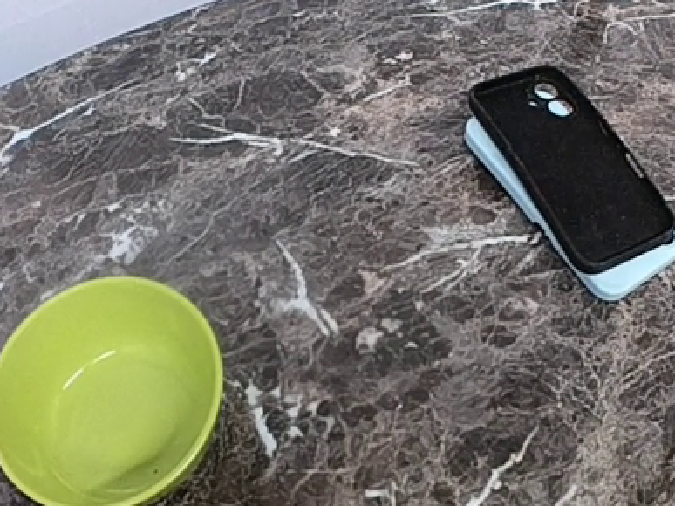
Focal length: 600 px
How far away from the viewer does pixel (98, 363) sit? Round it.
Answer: About 28 cm.
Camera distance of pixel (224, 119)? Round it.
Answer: About 42 cm.
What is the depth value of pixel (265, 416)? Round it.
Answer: About 29 cm.
